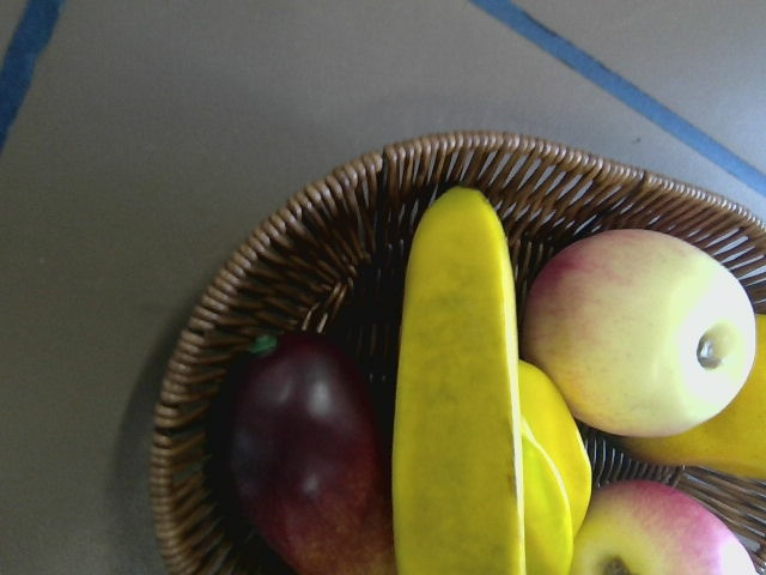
Would a person carrying the yellow fruit at (459, 497) over to the cream apple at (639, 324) have to move it toward the right or the left side of the photo?
right
Does the cream apple measure wider than 0.04 m?
yes
The yellow fruit at (459, 497) doesn't move. Which direction in the frame, up or down, does the cream apple have to travel to reach it?
down
